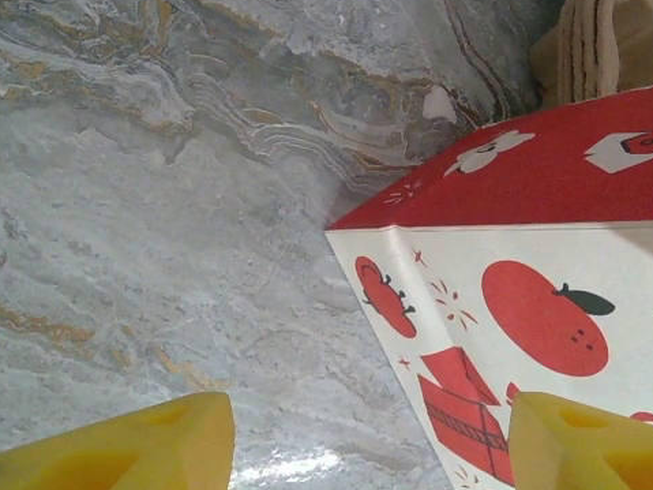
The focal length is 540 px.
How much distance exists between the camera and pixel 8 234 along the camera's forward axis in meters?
0.180

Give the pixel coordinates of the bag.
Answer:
(575, 317)

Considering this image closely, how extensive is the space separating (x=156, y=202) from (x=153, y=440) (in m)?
0.138

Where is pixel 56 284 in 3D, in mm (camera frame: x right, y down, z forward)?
(-91, 13, 186)

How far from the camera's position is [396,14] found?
250 mm

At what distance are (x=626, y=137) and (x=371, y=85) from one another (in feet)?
0.397

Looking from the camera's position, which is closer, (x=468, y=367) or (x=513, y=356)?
(x=513, y=356)

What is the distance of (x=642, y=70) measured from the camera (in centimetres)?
28.8

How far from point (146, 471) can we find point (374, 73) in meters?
0.211

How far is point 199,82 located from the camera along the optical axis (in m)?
0.207

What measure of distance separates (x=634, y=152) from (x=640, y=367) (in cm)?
5.7

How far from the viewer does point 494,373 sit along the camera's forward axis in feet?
0.596

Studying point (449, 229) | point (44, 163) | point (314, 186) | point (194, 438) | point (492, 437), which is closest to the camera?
point (194, 438)

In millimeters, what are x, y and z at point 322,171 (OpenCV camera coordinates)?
(-2, -32, 232)

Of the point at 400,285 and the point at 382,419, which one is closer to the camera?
the point at 400,285

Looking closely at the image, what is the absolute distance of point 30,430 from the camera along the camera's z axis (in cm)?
18.4

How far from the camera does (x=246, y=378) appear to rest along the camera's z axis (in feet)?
0.715

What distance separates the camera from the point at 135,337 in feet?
0.651
